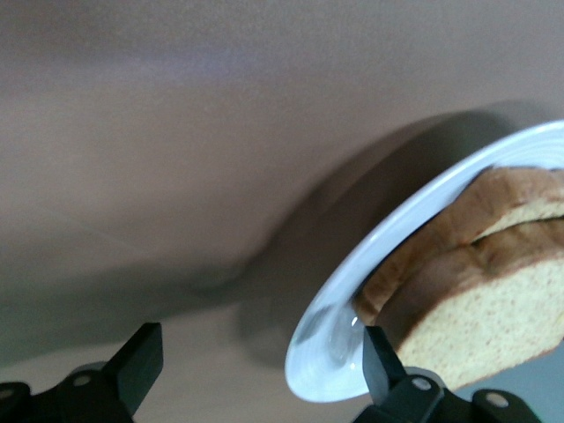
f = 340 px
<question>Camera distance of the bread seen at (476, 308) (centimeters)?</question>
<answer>Around 14.7 centimeters.</answer>
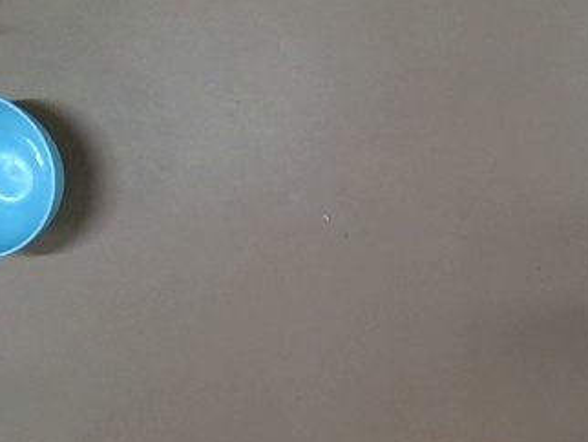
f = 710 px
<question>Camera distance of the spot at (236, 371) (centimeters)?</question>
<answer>Around 65.1 centimeters.</answer>
